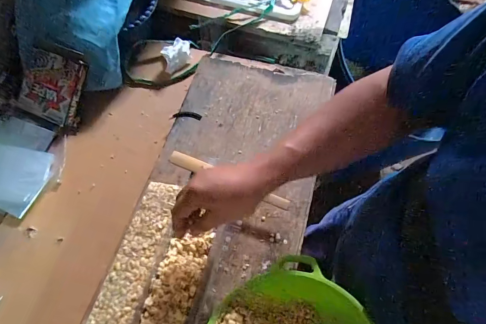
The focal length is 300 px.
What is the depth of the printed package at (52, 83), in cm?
62.6
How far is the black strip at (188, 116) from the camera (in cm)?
62.0
